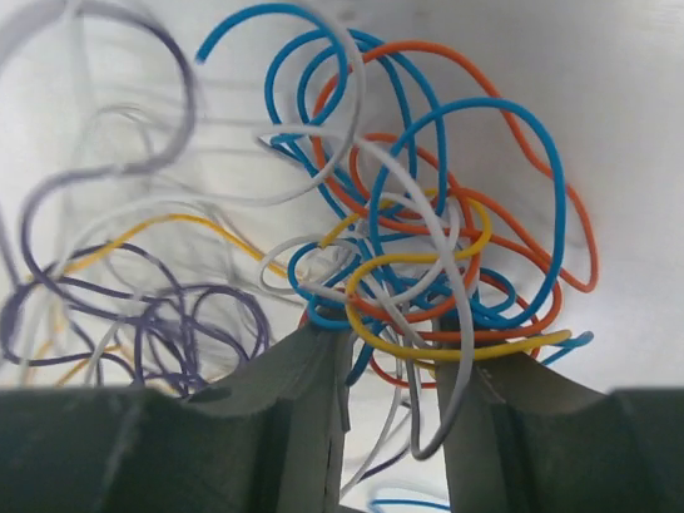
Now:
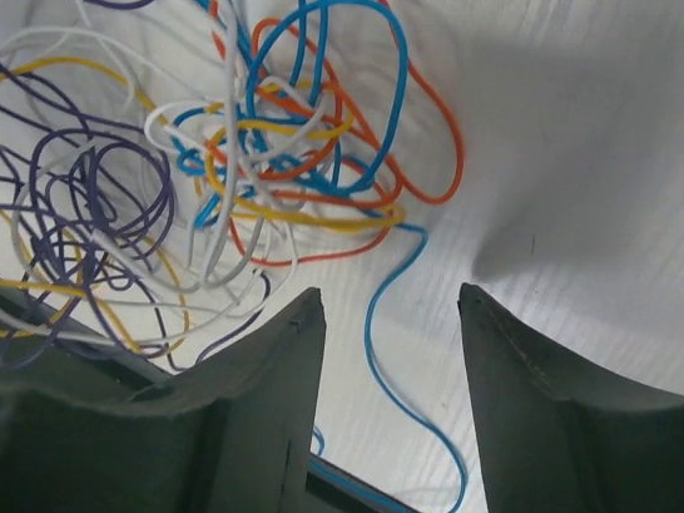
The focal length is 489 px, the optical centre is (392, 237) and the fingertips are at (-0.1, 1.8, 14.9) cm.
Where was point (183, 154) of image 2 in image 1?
[313, 303]
